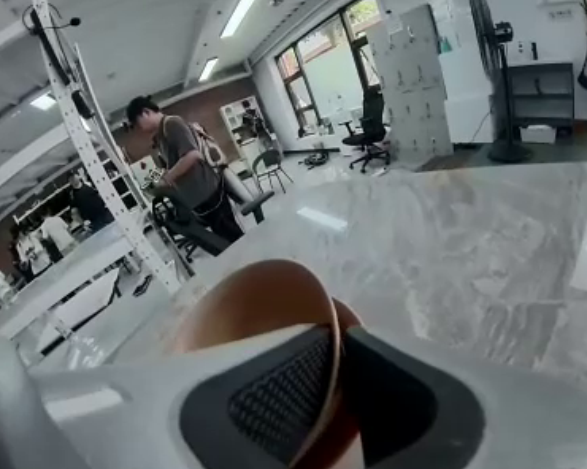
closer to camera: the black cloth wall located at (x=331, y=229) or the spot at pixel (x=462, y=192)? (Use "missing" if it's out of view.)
missing

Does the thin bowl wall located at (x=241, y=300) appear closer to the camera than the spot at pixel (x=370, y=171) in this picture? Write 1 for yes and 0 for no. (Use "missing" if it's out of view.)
1

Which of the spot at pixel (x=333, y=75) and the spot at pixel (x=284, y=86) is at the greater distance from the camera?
The spot at pixel (x=284, y=86).

